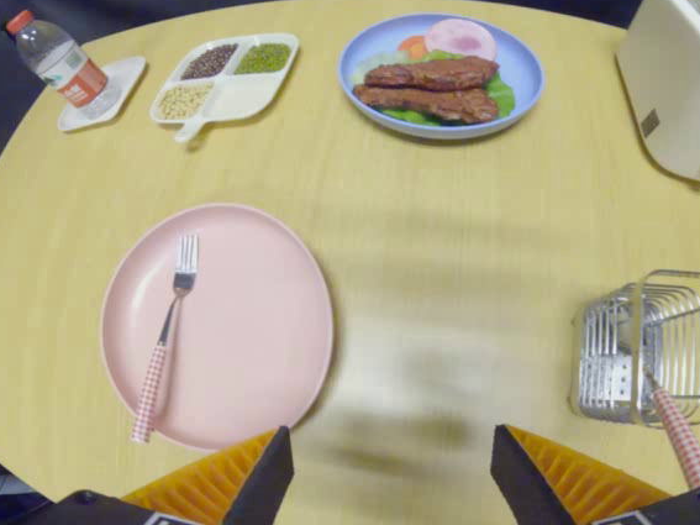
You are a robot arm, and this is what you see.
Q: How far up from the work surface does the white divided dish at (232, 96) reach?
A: 0.02 m
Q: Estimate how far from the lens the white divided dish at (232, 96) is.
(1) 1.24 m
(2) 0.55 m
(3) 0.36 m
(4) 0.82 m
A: (3) 0.36 m
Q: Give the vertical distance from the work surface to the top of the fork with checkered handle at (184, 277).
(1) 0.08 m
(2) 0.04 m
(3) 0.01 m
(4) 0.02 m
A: (2) 0.04 m
